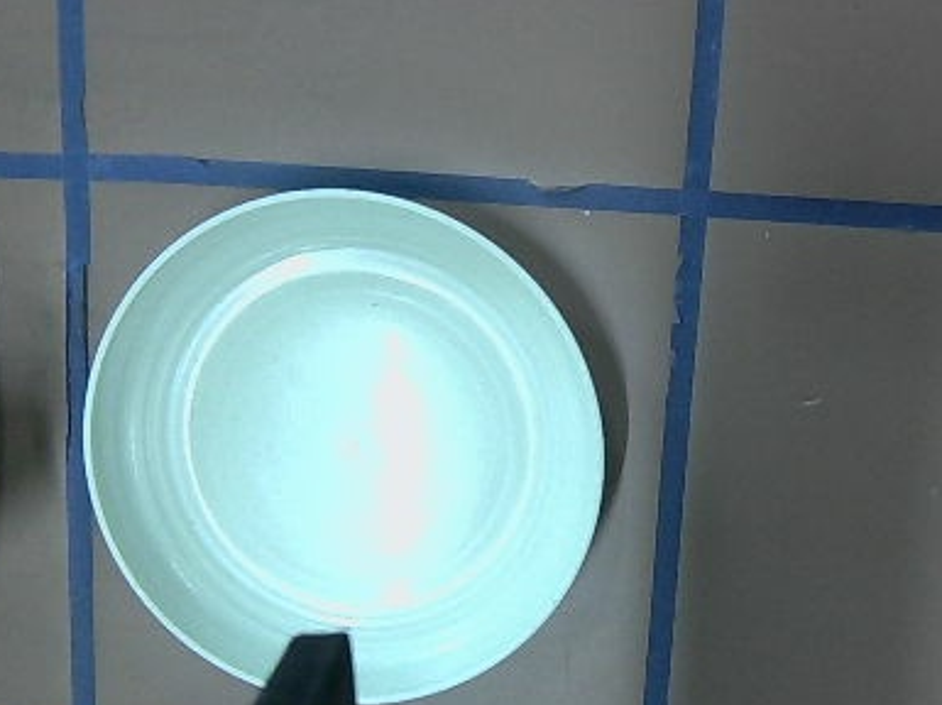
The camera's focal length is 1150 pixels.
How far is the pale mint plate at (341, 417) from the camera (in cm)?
43.1
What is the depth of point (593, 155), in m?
0.427
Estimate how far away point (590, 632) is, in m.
0.462
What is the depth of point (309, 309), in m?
0.436
